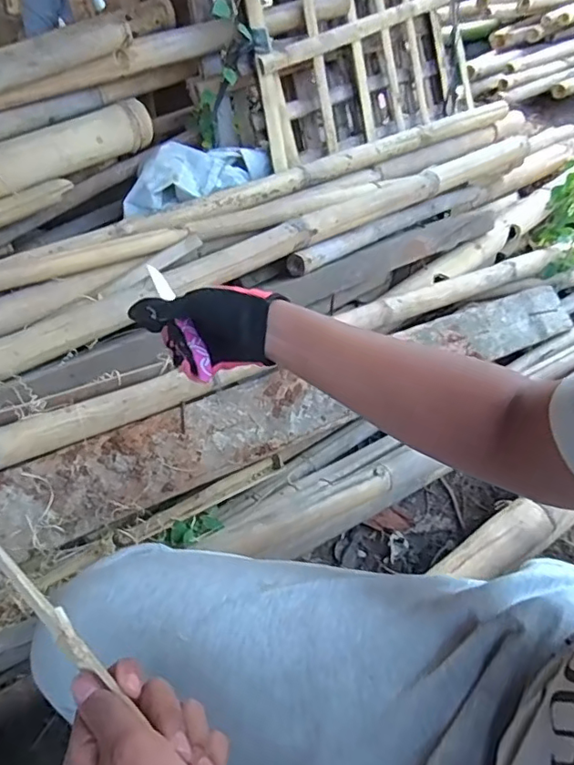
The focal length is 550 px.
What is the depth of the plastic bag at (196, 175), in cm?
111.0
